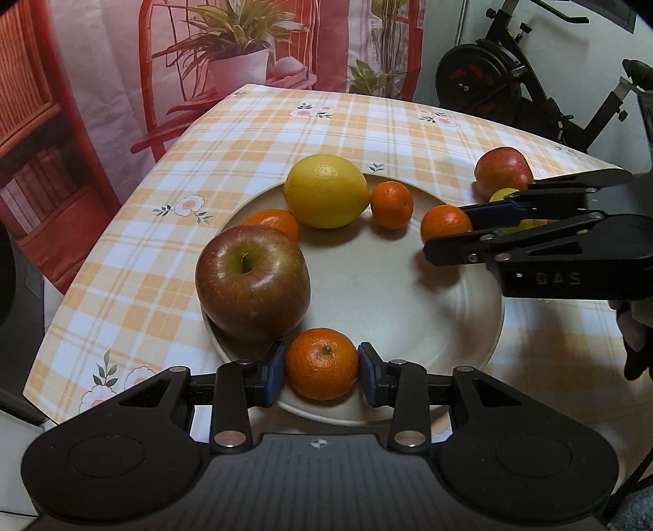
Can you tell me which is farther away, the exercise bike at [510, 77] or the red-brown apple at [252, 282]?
exercise bike
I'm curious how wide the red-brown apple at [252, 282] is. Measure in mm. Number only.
58
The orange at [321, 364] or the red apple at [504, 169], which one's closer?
orange
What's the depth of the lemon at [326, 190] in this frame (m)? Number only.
0.20
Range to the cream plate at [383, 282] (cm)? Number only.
21
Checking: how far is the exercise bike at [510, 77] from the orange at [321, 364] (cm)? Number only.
140
